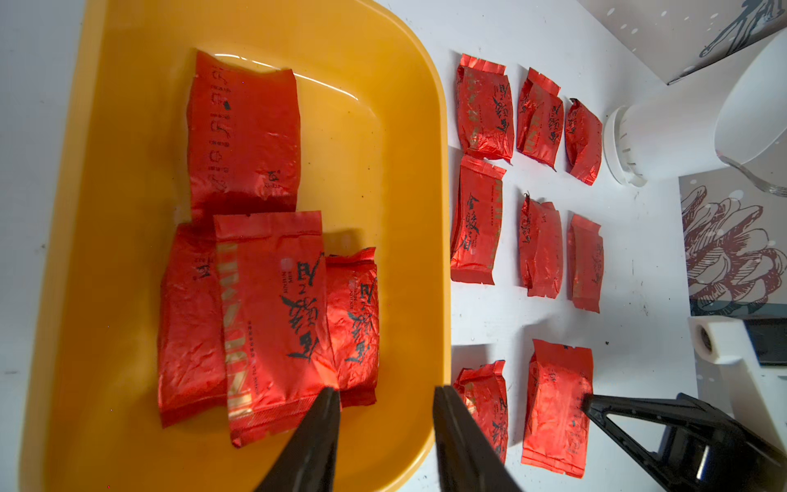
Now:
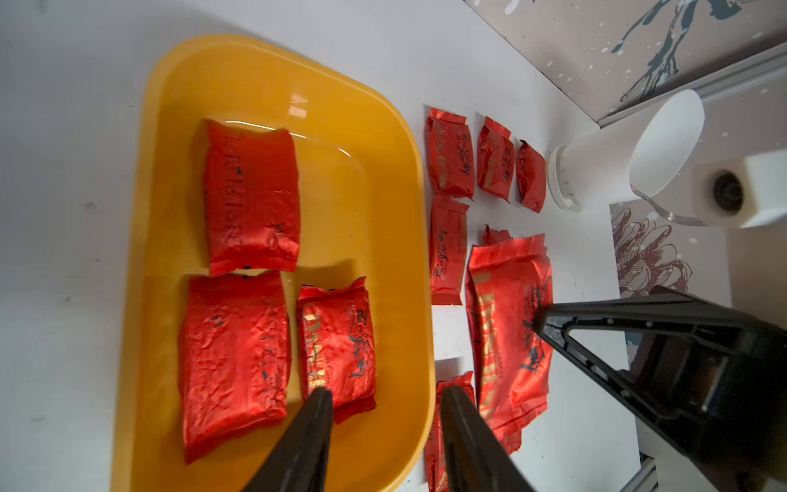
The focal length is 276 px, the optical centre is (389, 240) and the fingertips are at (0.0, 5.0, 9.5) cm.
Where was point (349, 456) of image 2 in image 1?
[343, 447]
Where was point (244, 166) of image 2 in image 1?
[233, 100]
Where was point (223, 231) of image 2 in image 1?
[206, 172]
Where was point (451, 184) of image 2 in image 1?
[485, 143]
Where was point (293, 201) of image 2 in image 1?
[292, 147]
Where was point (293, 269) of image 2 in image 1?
[288, 225]
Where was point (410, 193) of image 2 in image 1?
[433, 149]
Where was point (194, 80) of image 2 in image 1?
out of view
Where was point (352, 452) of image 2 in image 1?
[347, 444]
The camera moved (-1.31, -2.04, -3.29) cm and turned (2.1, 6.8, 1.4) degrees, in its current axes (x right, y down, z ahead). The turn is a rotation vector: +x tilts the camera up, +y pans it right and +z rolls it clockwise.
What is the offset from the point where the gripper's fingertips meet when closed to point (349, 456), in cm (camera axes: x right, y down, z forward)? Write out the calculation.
In image 1: (343, 447)
Lens distortion: small
Without the rotation = (343, 447) rotated by (-2.1, -6.8, -1.4) degrees = (312, 471)
Disparity in x = 312 - 349 = -37 px
Pixels from centre = 312 - 389 = -77 px
Depth = (focal length · move right - pixels from centre · move ahead) / disparity = (276 · (-1.31) - (-77) · (-3.29)) / (-37) = (-361.56 - 253.33) / (-37) = -614.89 / (-37) = 16.6 cm
Right of the camera ≈ -2.4 cm
Down from the camera ≈ 12.2 cm
From the fingertips = (right, down, depth) - fingertips = (-2.4, 12.2, 16.6) - (0.0, 5.0, 9.5) = (-2.4, 7.2, 7.1) cm
Would the fingertips close on that exact spot? no
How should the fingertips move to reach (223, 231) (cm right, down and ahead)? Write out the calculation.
In image 1: (206, 172)
Lens distortion: small
Without the rotation = (206, 172) rotated by (-2.1, -6.8, -1.4) degrees = (155, 182)
Disparity in x = 155 - 223 = -68 px
Pixels from centre = 155 - 389 = -234 px
Depth = (focal length · move right - pixels from centre · move ahead) / disparity = (276 · (-1.31) - (-234) · (-3.29)) / (-68) = (-361.56 - 769.86) / (-68) = -1131.42 / (-68) = 16.6 cm
Right of the camera = (x - centre x) · depth / focal length = (223 - 389) · 16.6 / 276 = -10.0 cm
Down from the camera = (y - centre y) · depth / focal length = (231 - 240) · 16.6 / 276 = -0.5 cm
From the fingertips = (right, down, depth) - fingertips = (-10.0, -0.5, 16.6) - (0.0, 5.0, 9.5) = (-10.0, -5.5, 7.1) cm
Would the fingertips close on that exact spot? no
